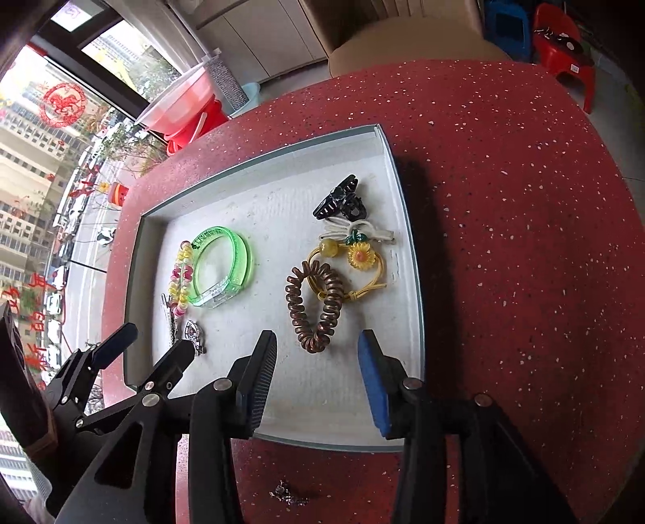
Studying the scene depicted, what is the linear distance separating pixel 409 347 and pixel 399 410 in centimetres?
7.7

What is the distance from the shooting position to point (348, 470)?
5.35 inches

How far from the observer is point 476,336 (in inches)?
5.09

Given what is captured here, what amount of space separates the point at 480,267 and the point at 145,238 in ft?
1.119

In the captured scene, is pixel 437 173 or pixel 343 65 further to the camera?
pixel 343 65

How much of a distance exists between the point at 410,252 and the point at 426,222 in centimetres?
4.7

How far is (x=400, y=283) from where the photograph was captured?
154 mm

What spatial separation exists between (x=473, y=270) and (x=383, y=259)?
0.062 metres

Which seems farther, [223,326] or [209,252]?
[209,252]

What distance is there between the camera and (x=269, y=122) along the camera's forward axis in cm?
25.1

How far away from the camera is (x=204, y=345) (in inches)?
7.95

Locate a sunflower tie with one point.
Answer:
(361,254)

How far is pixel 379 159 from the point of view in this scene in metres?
0.181

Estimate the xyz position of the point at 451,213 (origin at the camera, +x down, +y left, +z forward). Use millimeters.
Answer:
(-44, -97, 153)

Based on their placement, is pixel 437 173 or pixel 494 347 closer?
pixel 494 347

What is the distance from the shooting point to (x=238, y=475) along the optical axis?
0.536 feet

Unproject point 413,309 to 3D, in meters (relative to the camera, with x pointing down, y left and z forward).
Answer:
(0.021, -0.061, 0.145)

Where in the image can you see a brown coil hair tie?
(317, 306)

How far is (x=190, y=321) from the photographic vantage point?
207 mm
